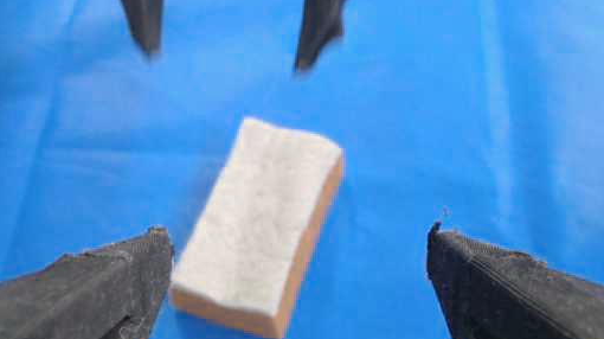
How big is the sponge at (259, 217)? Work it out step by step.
Real size ~ 10.6 cm
Edge pixels: (221, 323), (291, 129)
Apparent size = sqrt((291 - 221)**2 + (323 - 129)**2) = 206 px
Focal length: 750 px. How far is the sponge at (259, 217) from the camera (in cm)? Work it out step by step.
Depth = focal length * real size / apparent size = 750 * 10.6 / 206 = 38.6 cm
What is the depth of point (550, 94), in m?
0.433
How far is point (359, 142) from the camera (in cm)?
42.1
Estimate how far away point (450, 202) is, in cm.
39.8
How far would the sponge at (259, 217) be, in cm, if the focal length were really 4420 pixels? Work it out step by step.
Depth = focal length * real size / apparent size = 4420 * 10.6 / 206 = 227.4 cm
